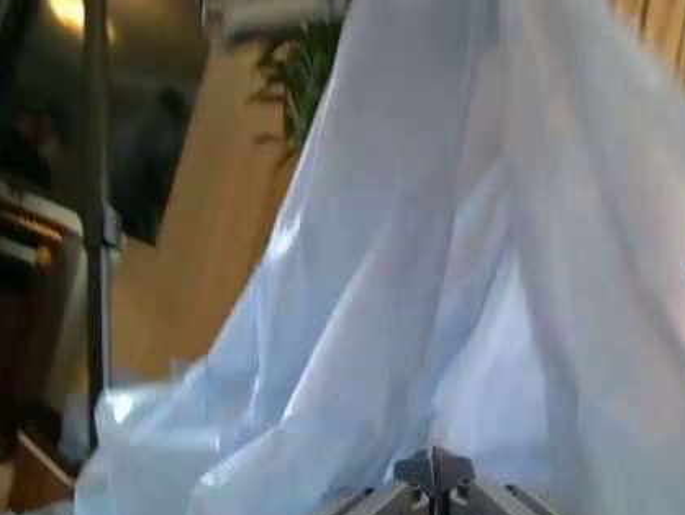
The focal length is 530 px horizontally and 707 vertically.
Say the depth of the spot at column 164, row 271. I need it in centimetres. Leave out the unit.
250

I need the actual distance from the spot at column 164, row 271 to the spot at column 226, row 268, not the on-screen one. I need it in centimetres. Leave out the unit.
37

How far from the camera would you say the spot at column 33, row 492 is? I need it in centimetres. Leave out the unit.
134

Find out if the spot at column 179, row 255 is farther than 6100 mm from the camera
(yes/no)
no

